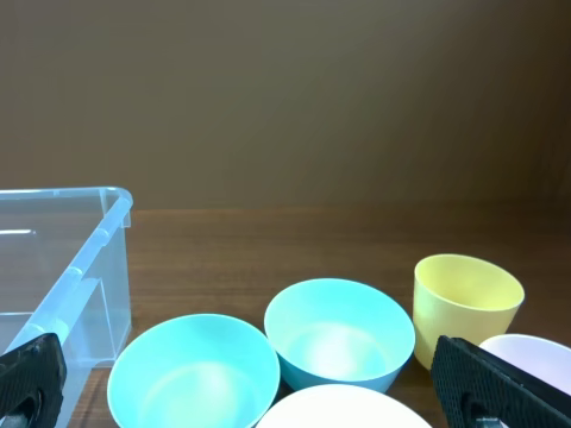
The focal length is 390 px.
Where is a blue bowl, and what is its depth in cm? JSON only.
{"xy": [194, 378], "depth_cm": 31.7}
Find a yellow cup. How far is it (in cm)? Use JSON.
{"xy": [469, 293], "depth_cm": 33.8}
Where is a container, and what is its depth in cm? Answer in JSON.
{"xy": [14, 253], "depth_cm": 36.1}
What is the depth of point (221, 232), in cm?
56.0
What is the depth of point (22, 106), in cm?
55.5
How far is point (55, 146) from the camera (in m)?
0.58
